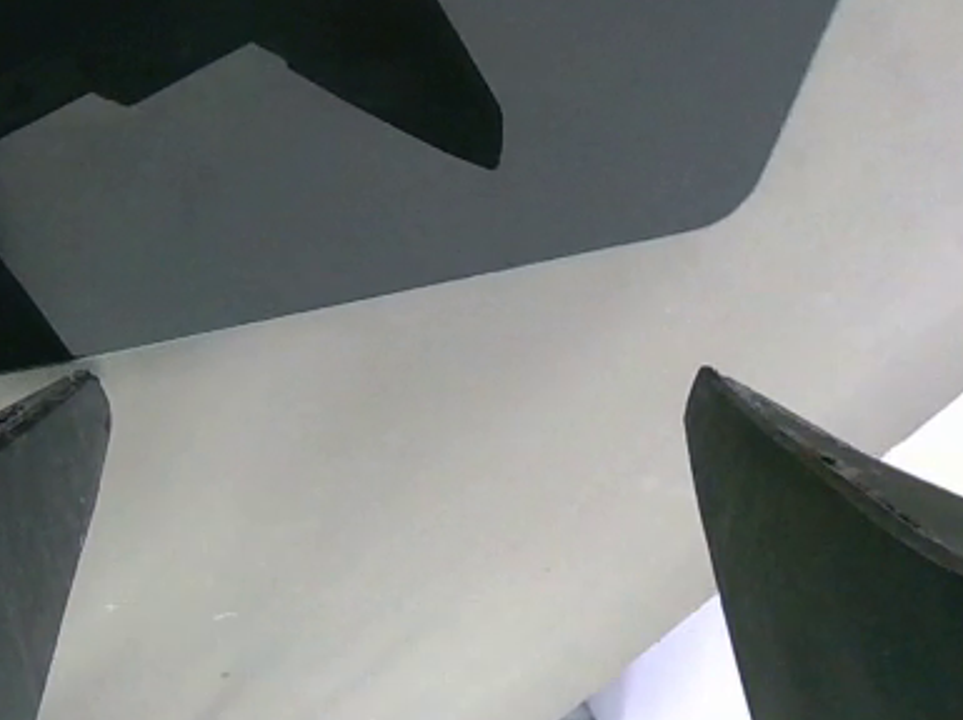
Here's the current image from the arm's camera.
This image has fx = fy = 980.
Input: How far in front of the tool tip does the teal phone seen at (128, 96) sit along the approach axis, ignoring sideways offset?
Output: 0.4 inches.
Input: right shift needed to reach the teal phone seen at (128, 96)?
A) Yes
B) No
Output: B)
